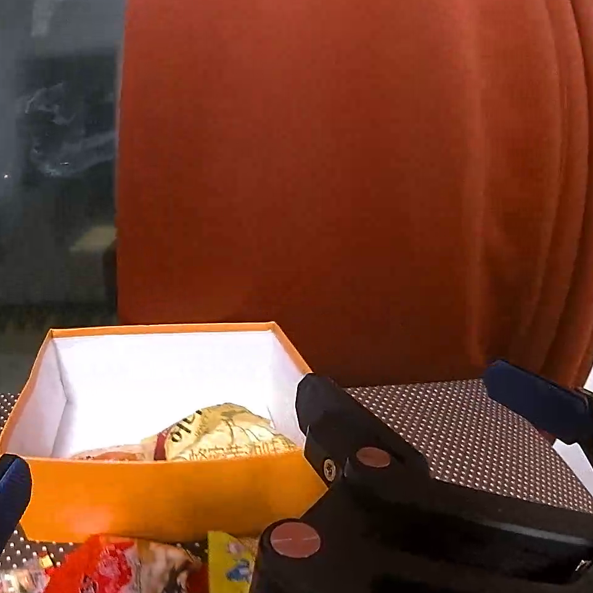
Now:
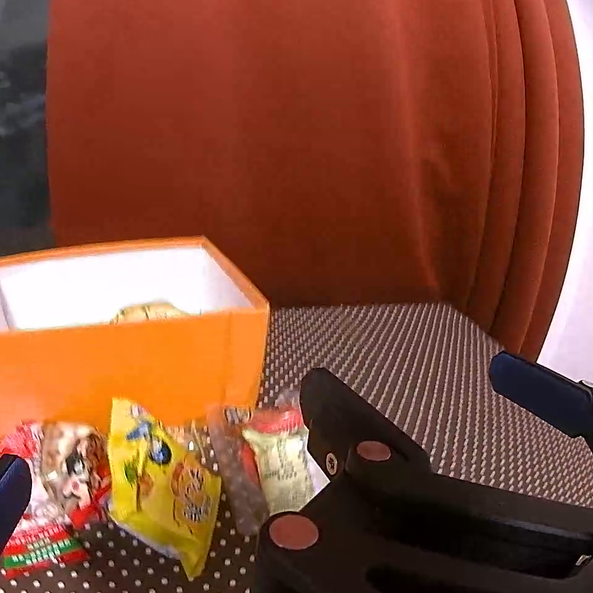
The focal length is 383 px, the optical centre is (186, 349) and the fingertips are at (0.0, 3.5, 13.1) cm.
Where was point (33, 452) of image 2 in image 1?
[128, 576]
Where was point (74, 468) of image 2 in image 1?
out of view
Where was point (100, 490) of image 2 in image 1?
out of view
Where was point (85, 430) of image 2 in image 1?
[178, 554]
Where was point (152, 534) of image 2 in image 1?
out of view
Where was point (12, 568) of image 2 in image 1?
out of view
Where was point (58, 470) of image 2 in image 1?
out of view
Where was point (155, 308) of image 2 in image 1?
[234, 419]
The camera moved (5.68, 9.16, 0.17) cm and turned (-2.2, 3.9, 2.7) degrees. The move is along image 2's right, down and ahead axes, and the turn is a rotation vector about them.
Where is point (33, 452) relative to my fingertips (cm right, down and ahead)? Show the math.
In image 1: (128, 576)
Lens distortion: too large to triangulate
Depth by eye ≈ 24.8 cm
Right of the camera ≈ -10.8 cm
Down from the camera ≈ 7.2 cm
From the fingertips = (right, down, depth) − fingertips = (-10.8, 7.2, 24.8) − (0.0, 3.5, 13.1) = (-10.8, 3.7, 11.7) cm
Between the fingers? no
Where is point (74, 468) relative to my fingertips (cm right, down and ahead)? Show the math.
In image 1: out of view, so can't triangulate
Depth by eye ≈ 24.3 cm
Right of the camera ≈ -7.6 cm
Down from the camera ≈ 8.1 cm
From the fingertips = (right, down, depth) − fingertips = (-7.6, 8.1, 24.3) − (0.0, 3.5, 13.1) = (-7.6, 4.6, 11.2) cm
Between the fingers? no
